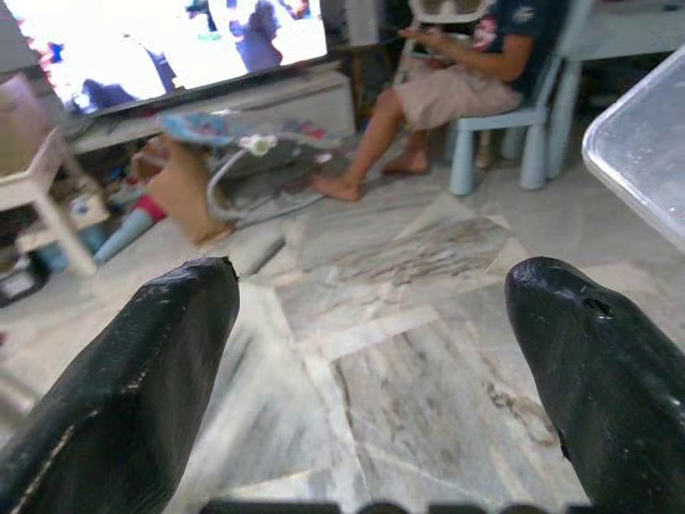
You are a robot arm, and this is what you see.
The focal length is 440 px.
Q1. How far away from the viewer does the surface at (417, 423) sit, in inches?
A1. Looks like 36.0 in.

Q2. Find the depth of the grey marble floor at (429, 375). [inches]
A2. The grey marble floor at (429, 375) sits about 39.4 in away.

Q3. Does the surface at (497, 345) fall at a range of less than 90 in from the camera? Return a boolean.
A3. true

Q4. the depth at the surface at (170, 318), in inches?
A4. 2.7 in, roughly.

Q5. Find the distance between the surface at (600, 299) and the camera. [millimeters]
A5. Roughly 73 mm from the viewpoint.

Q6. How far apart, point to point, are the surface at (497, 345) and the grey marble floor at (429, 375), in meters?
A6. Estimated: 0.183 m.

